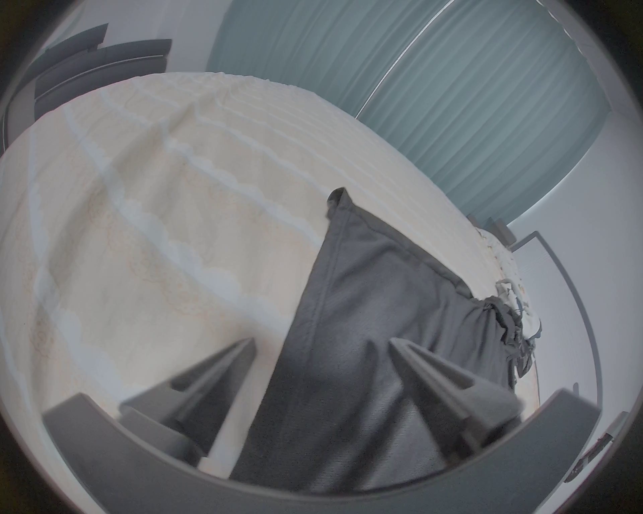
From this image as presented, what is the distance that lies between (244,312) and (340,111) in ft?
3.484

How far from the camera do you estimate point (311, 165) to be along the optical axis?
0.213 metres

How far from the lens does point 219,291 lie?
87 millimetres

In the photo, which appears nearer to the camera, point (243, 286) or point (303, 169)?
point (243, 286)

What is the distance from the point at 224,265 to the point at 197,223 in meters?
0.036

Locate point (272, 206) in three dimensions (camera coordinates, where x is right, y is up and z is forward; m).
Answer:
(-0.040, 0.042, 0.139)

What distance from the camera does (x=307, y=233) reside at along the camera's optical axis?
0.143 metres

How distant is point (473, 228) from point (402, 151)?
0.788 m

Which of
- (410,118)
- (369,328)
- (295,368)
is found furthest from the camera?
(410,118)

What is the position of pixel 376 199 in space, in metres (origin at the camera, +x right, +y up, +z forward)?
(0.086, 0.088, 0.256)

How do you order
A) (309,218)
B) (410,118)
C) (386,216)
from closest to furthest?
(309,218)
(386,216)
(410,118)

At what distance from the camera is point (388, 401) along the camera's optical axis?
89 mm

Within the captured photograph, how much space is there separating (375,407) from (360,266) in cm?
10.6

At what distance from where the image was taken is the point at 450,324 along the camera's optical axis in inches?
6.90

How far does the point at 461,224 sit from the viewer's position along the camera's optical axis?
27.36 inches

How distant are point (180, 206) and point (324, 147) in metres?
0.258

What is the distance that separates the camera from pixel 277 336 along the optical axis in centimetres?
8.9

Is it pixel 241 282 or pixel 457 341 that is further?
pixel 457 341

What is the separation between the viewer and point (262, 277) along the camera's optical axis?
0.104 meters

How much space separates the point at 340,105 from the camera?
1070 mm

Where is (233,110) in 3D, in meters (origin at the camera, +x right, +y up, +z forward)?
(-0.140, 0.235, 0.208)

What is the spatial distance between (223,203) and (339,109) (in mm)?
1092

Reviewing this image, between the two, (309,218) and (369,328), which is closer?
(369,328)
